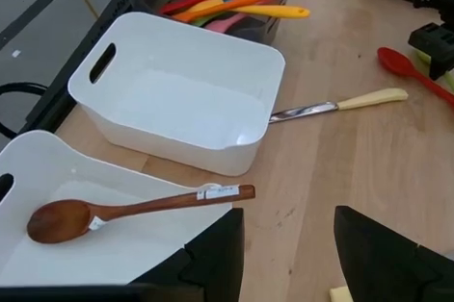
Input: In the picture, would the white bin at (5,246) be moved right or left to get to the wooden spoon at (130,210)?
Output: right
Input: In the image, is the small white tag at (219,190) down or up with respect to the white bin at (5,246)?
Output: up
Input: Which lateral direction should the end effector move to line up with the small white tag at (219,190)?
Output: left
